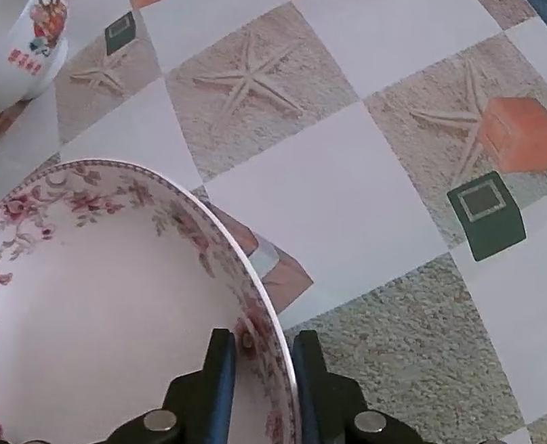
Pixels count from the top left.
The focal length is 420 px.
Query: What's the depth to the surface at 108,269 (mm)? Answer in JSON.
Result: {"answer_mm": 152}
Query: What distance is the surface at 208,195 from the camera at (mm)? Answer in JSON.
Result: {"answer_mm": 153}
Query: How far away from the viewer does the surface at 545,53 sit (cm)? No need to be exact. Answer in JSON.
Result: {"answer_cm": 12}
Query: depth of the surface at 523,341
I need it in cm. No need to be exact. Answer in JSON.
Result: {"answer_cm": 11}
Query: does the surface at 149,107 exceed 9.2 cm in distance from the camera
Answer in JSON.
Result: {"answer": true}
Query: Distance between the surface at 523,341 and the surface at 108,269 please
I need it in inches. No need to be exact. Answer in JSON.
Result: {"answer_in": 6}
